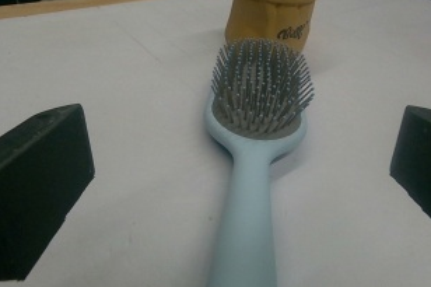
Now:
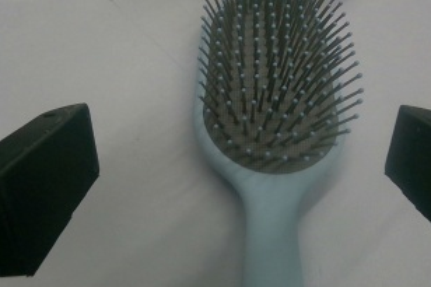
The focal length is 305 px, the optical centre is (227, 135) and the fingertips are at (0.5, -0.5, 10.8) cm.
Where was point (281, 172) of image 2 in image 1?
[260, 139]
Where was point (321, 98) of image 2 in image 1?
[290, 100]
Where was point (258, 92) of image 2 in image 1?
[250, 95]
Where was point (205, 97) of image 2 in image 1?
[214, 98]
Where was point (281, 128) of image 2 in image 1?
[263, 112]
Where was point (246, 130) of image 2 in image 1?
[238, 113]
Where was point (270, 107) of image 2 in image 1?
[257, 101]
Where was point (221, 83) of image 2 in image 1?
[226, 92]
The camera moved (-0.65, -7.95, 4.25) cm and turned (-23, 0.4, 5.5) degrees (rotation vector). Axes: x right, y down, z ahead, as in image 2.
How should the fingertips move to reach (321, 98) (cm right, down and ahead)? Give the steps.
In image 1: (290, 100)
Lens distortion: small
With the camera's turn undone = (290, 100) rotated by (23, -0.4, -5.5) degrees = (286, -45)
Shift in y = -45 - 98 = -143 px
Pixels from centre = -45 - 135 = -180 px
Depth = (focal length * move down - pixels from centre * move ahead) / shift = (305 * (-7.95) - (-180) * 4.25) / (-143) = (-2424.75 - (-765)) / (-143) = -1659.75 / (-143) = 11.6 cm
Right of the camera = (x - centre x) * depth / focal length = (321 - 227) * 11.6 / 305 = 3.6 cm
Down from the camera = (y - centre y) * depth / focal length = (98 - 135) * 11.6 / 305 = -1.4 cm
From the fingertips = (right, down, depth) - fingertips = (3.6, -1.4, 11.6) - (0.5, -0.5, 10.8) = (3.1, -0.9, 0.8) cm
Between the fingers? maybe
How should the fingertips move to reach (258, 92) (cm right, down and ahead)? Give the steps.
In image 1: (250, 95)
Lens distortion: small
With the camera's turn undone = (250, 95) rotated by (23, -0.4, -5.5) degrees = (240, -47)
Shift in y = -47 - 92 = -139 px
Pixels from centre = -47 - 135 = -182 px
Depth = (focal length * move down - pixels from centre * move ahead) / shift = (305 * (-7.95) - (-182) * 4.25) / (-139) = (-2424.75 - (-773.5)) / (-139) = -1651.25 / (-139) = 11.9 cm
Right of the camera = (x - centre x) * depth / focal length = (258 - 227) * 11.9 / 305 = 1.2 cm
Down from the camera = (y - centre y) * depth / focal length = (92 - 135) * 11.9 / 305 = -1.7 cm
From the fingertips = (right, down, depth) - fingertips = (1.2, -1.7, 11.9) - (0.5, -0.5, 10.8) = (0.7, -1.2, 1.1) cm
Between the fingers? maybe
